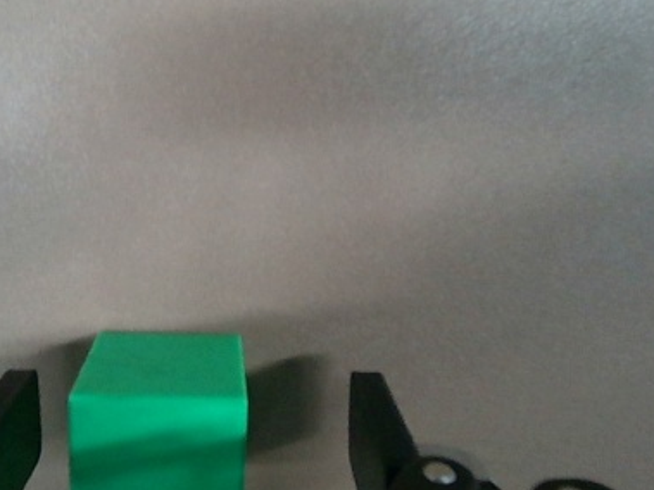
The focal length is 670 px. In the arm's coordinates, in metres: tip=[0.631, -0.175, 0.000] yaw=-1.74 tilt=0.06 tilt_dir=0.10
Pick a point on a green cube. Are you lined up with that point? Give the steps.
Green cube: at (159, 470)
Spot straight below the gripper: (193, 425)
Gap right in the image ≈ -0.004 m
Gap up in the image ≈ 0.001 m
Image right, in the arm's axes = (cos(yaw), sin(yaw)) = (cos(-1.74), sin(-1.74)) = (-0.168, -0.986)
Image up, in the arm's axes = (-sin(yaw), cos(yaw)) = (0.986, -0.168)
Move = gap right * image right + gap up * image up = -0.004 * (-0.168, -0.986) + 0.001 * (0.986, -0.168) = (0.002, 0.004) m
Target = tip + move = (0.631, -0.175) + (0.002, 0.004) = (0.633, -0.171) m
Length of the move = sqrt(0.002^2 + 0.004^2) = 0.004 m
Lined up (within 0.02 m)? 0.004 < 0.02, so yes
